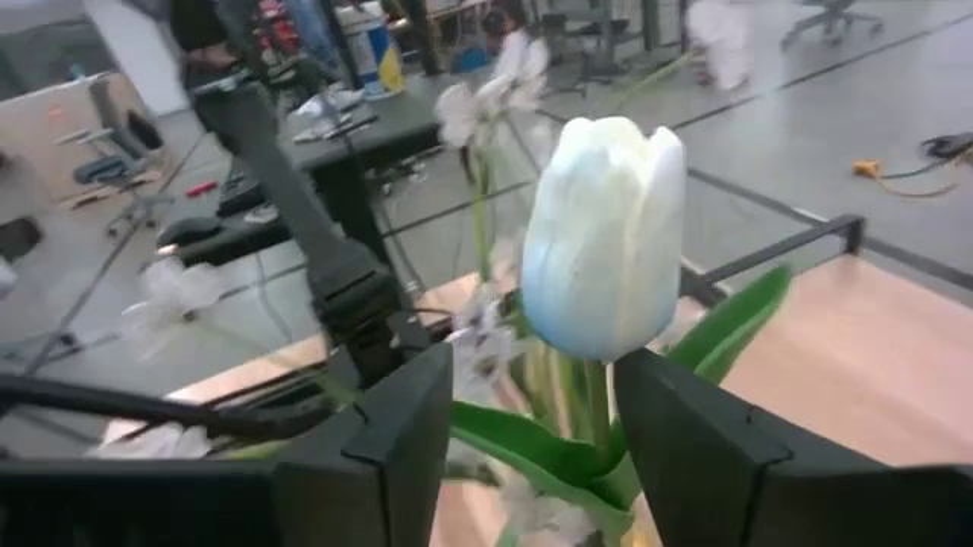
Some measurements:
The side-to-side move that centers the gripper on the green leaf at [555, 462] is 0.008 m right.
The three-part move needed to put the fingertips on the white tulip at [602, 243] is 0.011 m right, 0.028 m up and 0.006 m back.
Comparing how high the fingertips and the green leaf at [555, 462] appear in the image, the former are higher.
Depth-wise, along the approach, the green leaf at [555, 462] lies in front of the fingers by 0.014 m.
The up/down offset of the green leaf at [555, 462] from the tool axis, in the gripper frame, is 0.041 m down.
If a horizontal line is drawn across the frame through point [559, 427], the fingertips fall above it.
